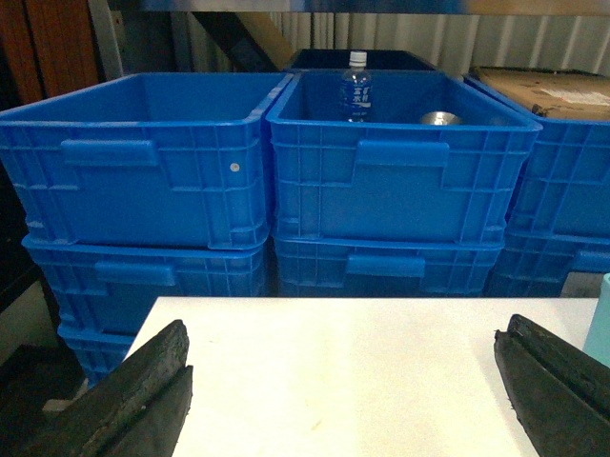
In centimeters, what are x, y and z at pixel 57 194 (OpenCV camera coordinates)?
(-30.7, -5.2, 46.0)

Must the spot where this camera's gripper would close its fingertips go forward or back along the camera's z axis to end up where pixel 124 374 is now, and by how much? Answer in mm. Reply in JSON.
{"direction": "back", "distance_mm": 20}

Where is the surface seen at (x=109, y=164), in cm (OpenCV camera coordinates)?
(-22.5, -8.1, 42.2)

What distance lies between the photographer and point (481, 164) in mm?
452

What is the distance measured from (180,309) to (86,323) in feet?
0.678

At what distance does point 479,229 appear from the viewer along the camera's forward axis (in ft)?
1.644

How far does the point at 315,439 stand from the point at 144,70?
3.056ft

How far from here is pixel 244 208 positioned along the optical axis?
0.461 meters

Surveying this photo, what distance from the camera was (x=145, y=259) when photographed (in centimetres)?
49.3

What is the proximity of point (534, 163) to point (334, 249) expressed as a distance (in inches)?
11.04

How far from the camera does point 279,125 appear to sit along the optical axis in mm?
437

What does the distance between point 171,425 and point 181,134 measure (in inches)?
14.52

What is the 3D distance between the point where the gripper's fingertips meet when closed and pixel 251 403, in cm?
30.4

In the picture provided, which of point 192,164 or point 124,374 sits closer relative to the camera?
point 124,374

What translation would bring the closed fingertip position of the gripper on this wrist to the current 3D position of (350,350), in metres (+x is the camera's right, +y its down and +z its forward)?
(0.031, 0.101, 0.321)

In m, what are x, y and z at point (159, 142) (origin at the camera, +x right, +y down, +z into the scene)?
(-0.166, -0.103, 0.415)

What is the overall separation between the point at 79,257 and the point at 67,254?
0.052 ft

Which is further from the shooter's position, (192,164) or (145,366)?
(192,164)

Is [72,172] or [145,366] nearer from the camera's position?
[145,366]

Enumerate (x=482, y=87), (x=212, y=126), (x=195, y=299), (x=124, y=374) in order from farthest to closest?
(x=482, y=87)
(x=195, y=299)
(x=212, y=126)
(x=124, y=374)

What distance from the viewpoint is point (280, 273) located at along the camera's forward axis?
1.832ft

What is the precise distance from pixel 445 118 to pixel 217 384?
1.707 ft

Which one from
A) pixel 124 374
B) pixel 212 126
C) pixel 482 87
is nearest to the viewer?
pixel 124 374

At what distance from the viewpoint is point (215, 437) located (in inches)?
13.14

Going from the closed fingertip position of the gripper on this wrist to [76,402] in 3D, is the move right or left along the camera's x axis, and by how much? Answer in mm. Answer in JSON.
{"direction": "left", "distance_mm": 55}

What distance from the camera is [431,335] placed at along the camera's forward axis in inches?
17.30

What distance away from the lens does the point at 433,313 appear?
18.50 inches
